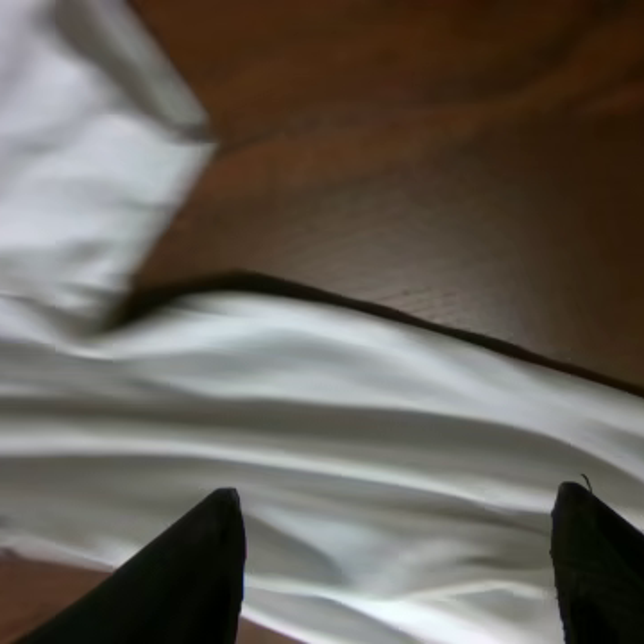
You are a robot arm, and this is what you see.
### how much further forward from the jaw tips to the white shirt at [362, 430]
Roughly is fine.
0.13 metres

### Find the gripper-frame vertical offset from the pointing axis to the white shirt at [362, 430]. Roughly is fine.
0.07 metres down

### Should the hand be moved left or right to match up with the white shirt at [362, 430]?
left

